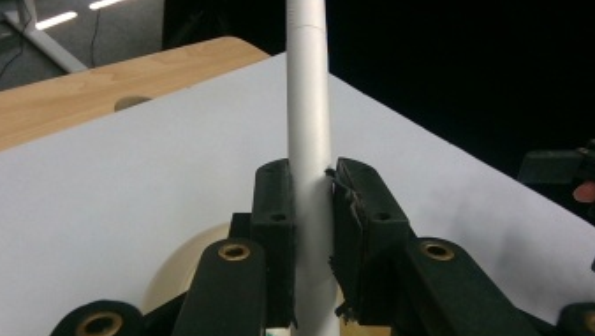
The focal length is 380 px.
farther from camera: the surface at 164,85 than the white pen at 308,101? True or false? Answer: true
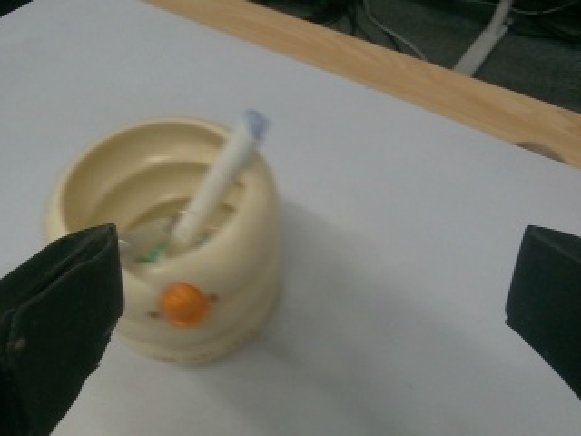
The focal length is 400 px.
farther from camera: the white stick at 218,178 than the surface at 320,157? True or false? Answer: false
